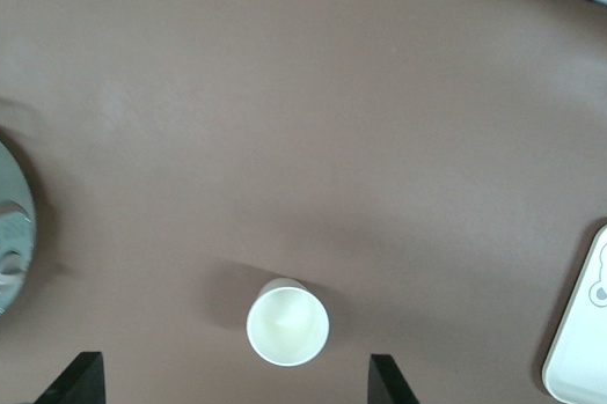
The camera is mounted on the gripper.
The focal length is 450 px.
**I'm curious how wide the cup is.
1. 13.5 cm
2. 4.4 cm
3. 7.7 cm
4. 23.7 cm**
3

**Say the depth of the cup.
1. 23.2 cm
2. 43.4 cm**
2

